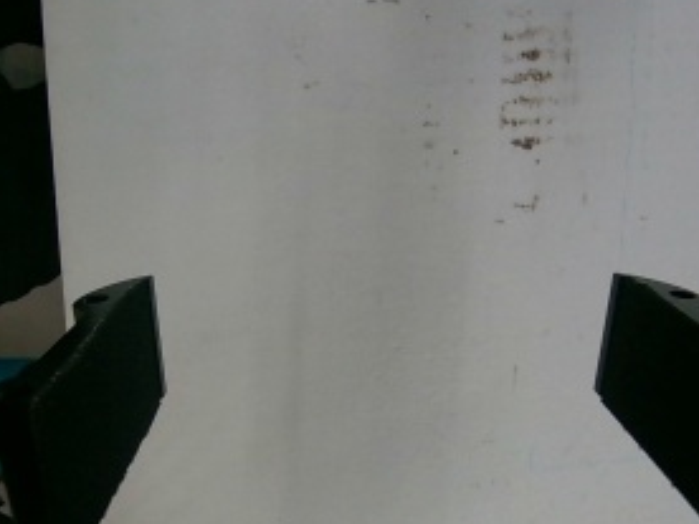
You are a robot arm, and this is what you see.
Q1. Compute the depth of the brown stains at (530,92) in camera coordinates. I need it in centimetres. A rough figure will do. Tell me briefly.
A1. Looks like 29 cm.

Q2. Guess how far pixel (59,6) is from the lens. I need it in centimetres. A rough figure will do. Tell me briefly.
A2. Roughly 24 cm.

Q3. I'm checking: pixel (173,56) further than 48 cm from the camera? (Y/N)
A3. N

